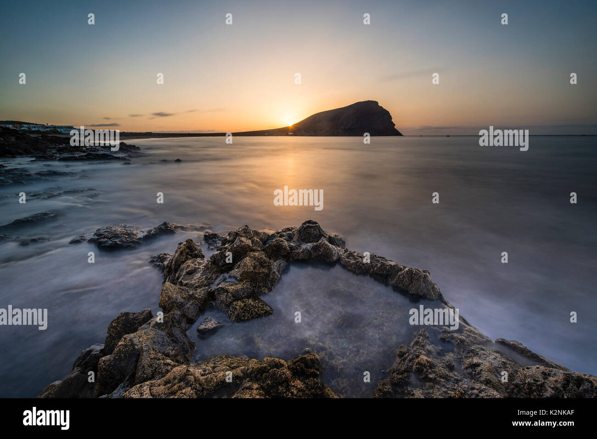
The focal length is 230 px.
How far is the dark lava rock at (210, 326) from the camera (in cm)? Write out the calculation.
Edge pixels: (198, 334), (216, 320)
Physical size ≈ 33.4 cm
Apparent size = √((216 - 198)² + (334 - 320)²) = 23 px
Distance = focal length × physical size / apparent size = 230 × 33.4 / 23 = 334.0 cm
